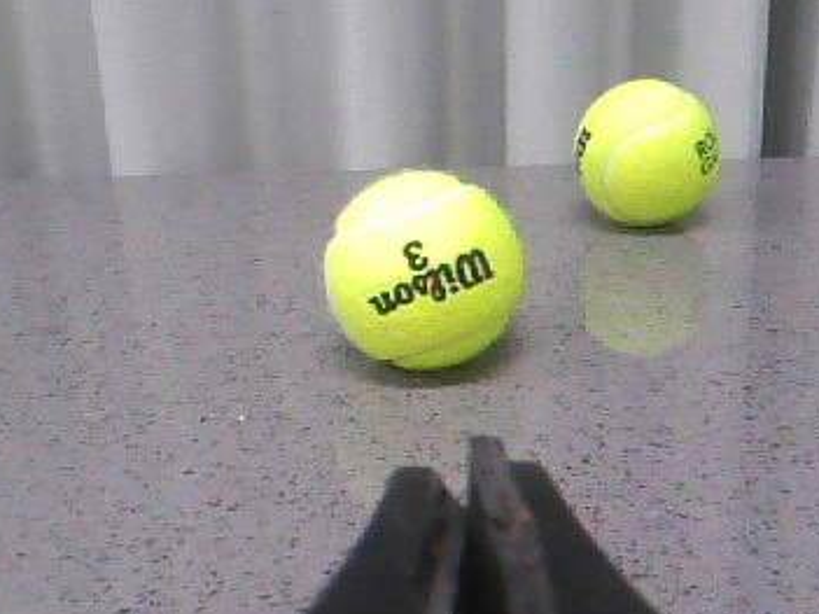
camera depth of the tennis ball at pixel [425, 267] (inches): 14.3
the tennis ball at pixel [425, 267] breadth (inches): 2.6
